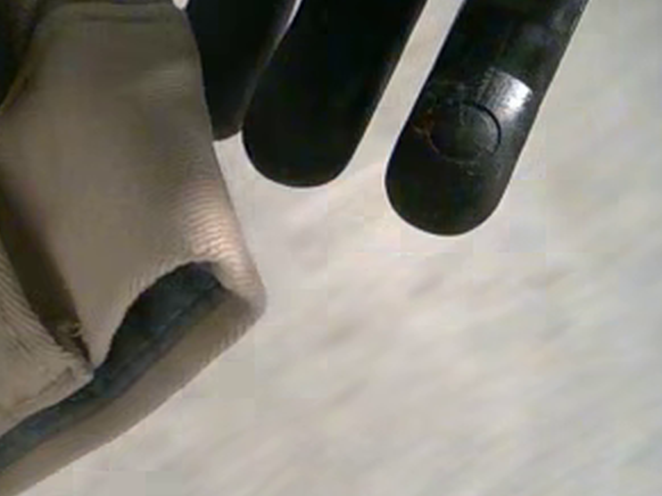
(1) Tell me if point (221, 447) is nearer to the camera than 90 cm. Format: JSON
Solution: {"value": true}
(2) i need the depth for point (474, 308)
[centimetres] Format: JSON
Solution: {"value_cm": 76.6}
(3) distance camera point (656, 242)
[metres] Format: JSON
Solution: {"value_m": 0.899}
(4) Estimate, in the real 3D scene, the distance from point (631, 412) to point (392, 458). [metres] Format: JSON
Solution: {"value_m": 0.233}
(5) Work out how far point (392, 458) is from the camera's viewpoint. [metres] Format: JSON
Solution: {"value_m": 0.673}
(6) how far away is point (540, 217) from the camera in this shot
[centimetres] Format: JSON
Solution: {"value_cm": 84.5}
